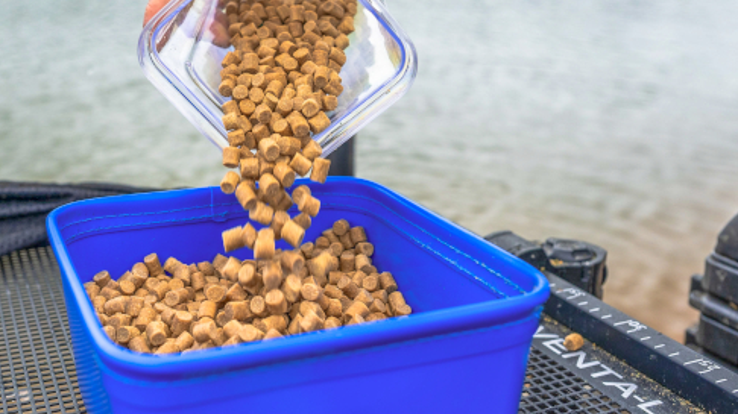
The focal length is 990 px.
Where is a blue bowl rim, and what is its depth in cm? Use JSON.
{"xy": [319, 337], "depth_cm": 37.8}
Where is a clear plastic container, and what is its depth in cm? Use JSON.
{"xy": [207, 40], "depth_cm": 62.2}
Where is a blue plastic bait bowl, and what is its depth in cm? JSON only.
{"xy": [304, 388], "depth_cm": 39.2}
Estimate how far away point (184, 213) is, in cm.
56.0
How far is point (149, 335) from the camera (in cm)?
47.8
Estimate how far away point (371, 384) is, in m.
0.40
